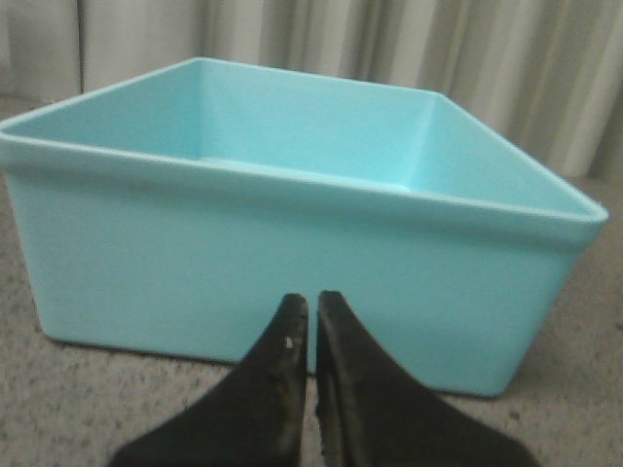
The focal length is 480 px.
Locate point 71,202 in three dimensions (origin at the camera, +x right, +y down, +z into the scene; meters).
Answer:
(-0.094, -0.004, 0.190)

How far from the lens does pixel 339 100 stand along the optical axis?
478mm

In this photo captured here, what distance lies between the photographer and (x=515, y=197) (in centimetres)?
26.7

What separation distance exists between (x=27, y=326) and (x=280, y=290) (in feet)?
0.439

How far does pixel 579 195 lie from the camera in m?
0.214

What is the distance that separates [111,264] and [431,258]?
13.4 cm

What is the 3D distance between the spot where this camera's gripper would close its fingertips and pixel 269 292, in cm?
9.3

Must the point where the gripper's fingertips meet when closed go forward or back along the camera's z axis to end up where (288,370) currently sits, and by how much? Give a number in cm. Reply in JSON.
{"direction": "back", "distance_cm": 4.1}

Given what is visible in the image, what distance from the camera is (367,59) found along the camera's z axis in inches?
25.70

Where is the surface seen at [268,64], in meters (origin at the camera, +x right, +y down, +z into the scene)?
(-0.058, -0.198, 0.637)

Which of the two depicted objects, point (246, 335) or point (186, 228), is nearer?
point (186, 228)

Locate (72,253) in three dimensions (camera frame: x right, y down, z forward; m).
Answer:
(-0.100, 0.016, 0.201)

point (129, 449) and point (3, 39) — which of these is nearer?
point (129, 449)

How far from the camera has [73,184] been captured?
7.32 inches

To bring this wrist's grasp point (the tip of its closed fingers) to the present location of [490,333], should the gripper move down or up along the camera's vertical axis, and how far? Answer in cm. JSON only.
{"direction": "down", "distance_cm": 2.0}

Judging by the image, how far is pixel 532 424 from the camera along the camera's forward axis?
0.746ft

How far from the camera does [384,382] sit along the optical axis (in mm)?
74

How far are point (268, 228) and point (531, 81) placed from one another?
0.568 metres

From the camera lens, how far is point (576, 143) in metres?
0.658

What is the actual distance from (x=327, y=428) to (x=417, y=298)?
122mm

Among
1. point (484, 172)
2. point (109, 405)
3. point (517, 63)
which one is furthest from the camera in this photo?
point (517, 63)

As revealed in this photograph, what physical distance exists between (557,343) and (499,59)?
0.443 metres

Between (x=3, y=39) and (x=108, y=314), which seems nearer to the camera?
(x=108, y=314)

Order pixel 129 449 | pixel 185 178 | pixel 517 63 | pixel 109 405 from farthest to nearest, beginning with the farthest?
pixel 517 63, pixel 109 405, pixel 185 178, pixel 129 449

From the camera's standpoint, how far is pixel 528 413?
234 millimetres

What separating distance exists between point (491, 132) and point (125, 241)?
0.242 meters

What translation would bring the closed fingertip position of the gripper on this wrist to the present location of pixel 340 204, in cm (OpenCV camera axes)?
(1.1, -3.7, 6.9)
